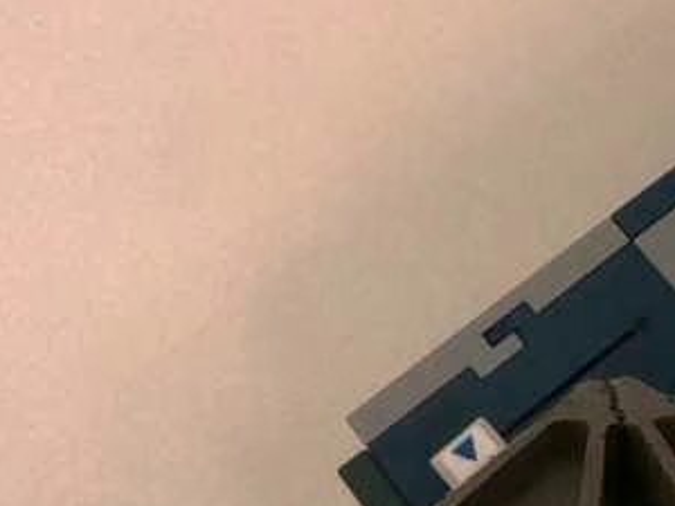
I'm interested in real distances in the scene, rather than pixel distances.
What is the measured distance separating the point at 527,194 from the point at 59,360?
0.191 m

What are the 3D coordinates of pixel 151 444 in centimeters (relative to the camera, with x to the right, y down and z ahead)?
(-6.6, 7.1, 38.3)

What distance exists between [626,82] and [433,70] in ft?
0.271

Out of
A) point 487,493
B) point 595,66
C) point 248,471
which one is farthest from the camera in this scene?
point 595,66

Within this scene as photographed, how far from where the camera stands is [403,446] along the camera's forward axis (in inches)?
10.89

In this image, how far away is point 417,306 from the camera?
1.256 feet

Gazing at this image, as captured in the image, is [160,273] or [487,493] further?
[160,273]

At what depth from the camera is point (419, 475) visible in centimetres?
27.3

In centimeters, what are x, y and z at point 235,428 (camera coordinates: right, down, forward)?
(-3.6, 6.5, 37.9)

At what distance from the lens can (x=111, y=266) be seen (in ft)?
1.347

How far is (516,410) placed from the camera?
0.276 m

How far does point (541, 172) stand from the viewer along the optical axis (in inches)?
15.47

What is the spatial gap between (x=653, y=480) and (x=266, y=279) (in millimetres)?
301

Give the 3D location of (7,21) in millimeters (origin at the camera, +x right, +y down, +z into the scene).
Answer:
(-138, -100, 458)

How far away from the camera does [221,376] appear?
0.387 meters

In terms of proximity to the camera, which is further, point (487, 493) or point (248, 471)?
point (248, 471)

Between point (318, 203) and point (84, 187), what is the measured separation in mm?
95

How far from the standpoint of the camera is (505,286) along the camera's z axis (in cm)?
37.9

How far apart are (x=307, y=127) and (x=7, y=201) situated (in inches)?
4.82

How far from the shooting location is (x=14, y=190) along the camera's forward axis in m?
0.429

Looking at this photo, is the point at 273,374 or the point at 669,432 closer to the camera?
the point at 669,432

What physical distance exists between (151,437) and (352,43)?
0.180 meters

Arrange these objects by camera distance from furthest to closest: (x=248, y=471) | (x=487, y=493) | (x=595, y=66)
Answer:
(x=595, y=66) → (x=248, y=471) → (x=487, y=493)
